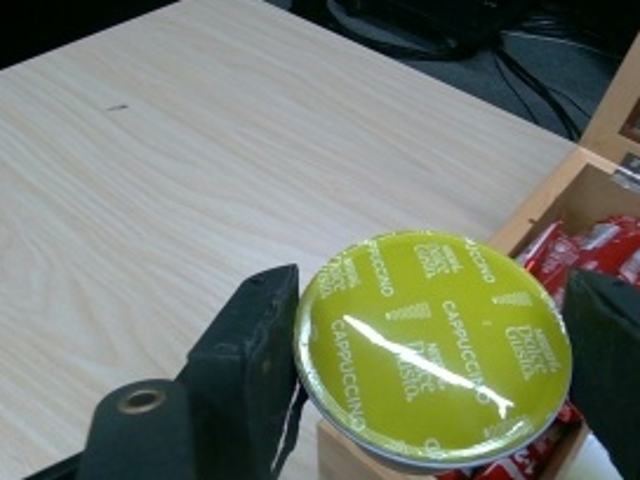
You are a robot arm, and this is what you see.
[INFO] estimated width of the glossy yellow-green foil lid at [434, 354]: 0.044 m
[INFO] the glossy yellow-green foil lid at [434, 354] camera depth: 0.080 m
